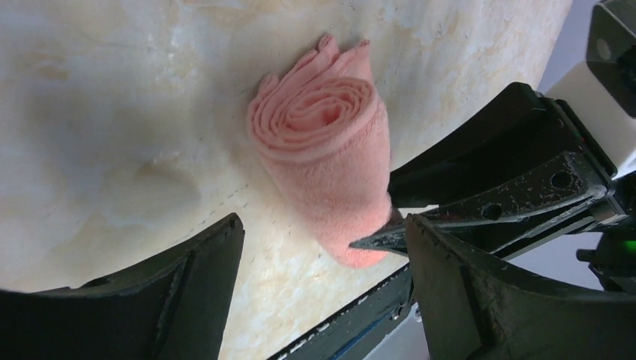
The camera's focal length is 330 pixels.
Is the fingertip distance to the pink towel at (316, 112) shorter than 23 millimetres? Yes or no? no
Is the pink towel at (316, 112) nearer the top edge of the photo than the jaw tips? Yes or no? yes
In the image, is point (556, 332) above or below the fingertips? below
